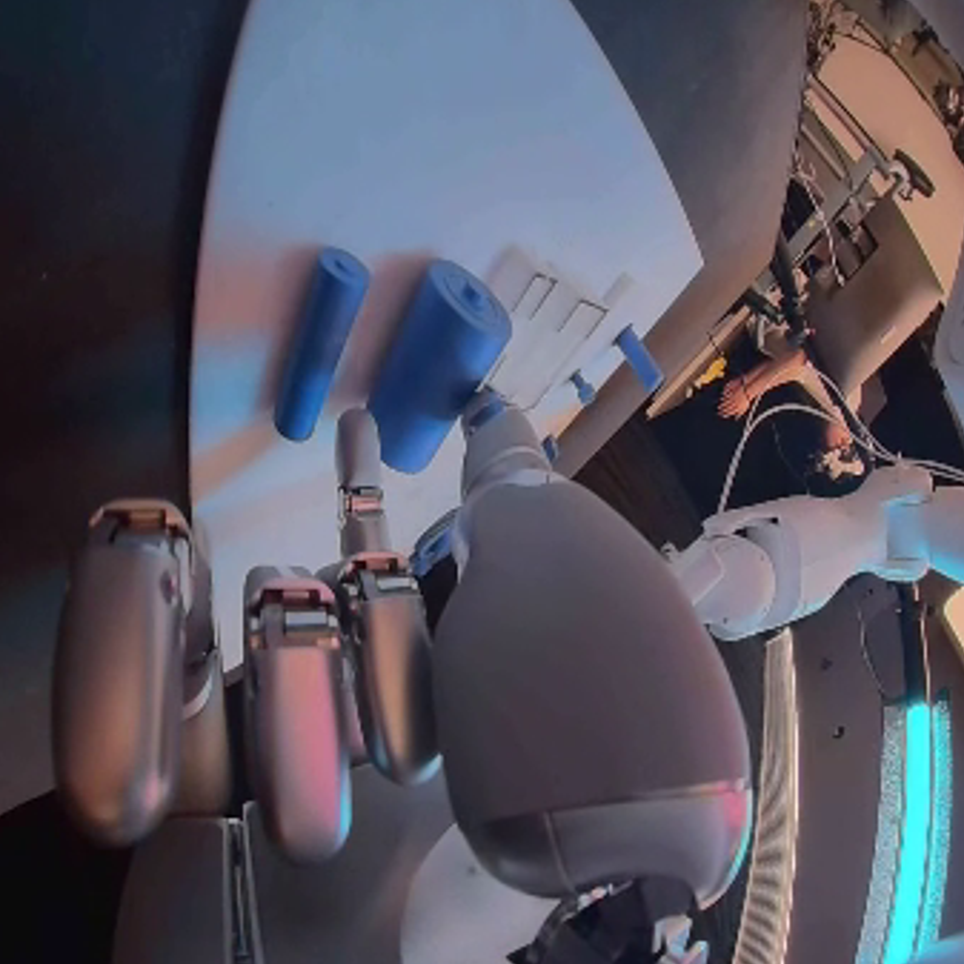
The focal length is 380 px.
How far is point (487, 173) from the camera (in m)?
0.096
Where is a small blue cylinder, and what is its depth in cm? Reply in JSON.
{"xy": [336, 293], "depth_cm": 8.4}
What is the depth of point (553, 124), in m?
0.091
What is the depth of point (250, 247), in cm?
7.3
